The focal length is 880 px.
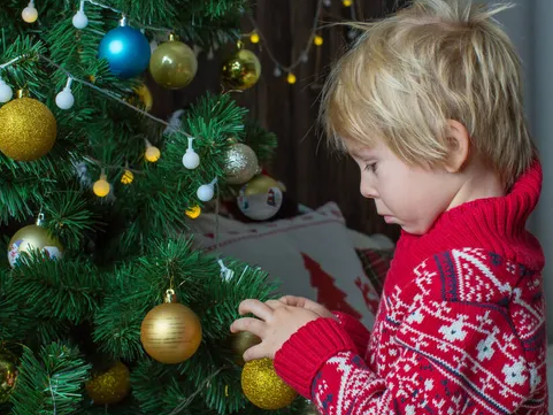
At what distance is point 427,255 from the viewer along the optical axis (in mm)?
873

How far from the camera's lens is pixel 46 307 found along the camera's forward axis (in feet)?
3.56

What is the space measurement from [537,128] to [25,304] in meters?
1.72

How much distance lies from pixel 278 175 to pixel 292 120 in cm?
15

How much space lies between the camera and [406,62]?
0.87 meters

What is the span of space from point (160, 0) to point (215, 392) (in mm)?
504

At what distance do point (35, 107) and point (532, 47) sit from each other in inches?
69.4

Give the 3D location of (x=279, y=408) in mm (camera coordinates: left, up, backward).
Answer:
(-4, -249, -1083)

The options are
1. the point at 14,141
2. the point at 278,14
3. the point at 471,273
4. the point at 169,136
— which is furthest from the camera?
the point at 278,14

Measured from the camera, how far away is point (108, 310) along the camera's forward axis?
1.05 meters

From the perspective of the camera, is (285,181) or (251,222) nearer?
(251,222)

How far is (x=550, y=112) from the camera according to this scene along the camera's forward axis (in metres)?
2.37

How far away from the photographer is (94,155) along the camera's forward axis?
1312 millimetres

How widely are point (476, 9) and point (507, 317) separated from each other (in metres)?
0.34

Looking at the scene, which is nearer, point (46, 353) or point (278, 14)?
point (46, 353)

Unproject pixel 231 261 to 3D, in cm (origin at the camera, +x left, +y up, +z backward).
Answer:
(6, -7, -115)

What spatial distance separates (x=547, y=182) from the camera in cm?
240

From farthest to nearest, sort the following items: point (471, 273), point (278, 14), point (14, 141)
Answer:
point (278, 14)
point (14, 141)
point (471, 273)

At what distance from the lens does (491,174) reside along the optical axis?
0.91 metres

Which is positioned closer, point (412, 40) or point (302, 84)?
point (412, 40)

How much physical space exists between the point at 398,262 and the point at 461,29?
257 millimetres

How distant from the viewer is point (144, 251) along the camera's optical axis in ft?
4.11

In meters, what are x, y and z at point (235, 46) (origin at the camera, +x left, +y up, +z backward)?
(0.07, 0.28, -1.53)
